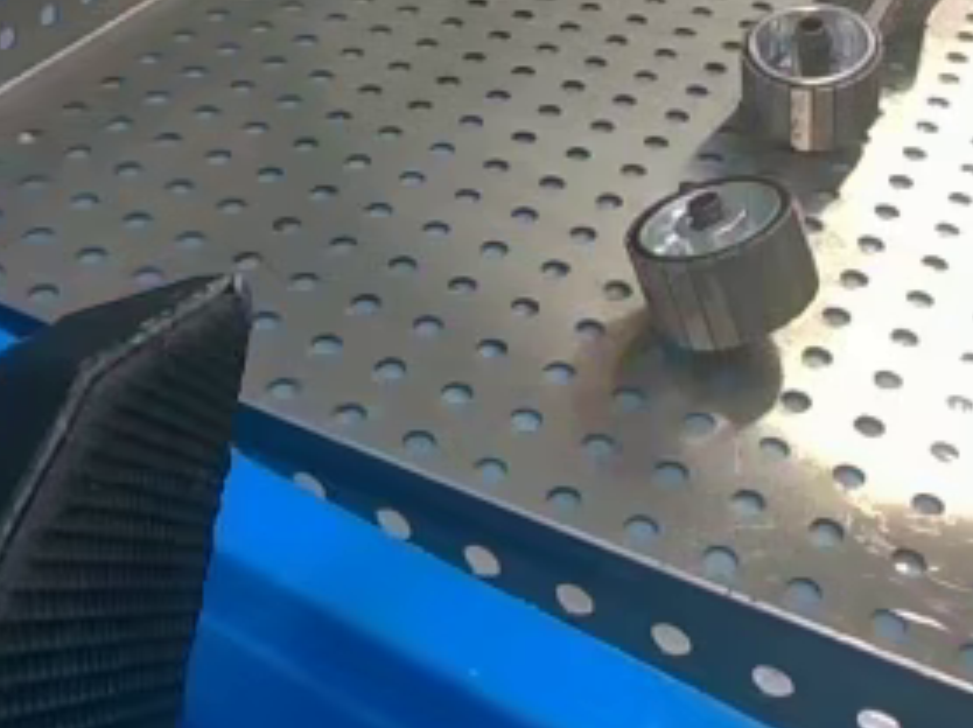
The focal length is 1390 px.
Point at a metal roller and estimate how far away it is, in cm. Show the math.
Pixel: (719, 257)
Opposite edges: (645, 291), (808, 236)
Span in the image = √((808 − 645)² + (291 − 236)²) = 172 px
Physical span ≈ 3.4 cm
Distance from the camera = focal length × physical span ÷ span in the image = 1390 × 3.4 ÷ 172 = 27.5 cm
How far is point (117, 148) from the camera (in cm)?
33.2
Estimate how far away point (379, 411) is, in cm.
26.3
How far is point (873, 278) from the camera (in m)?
0.306
